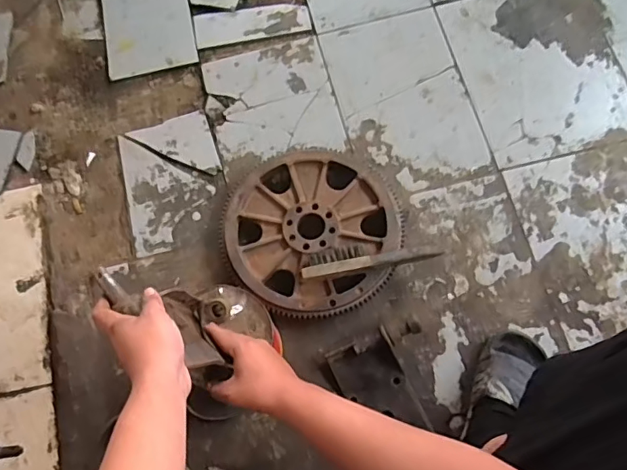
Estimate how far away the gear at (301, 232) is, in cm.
92.2
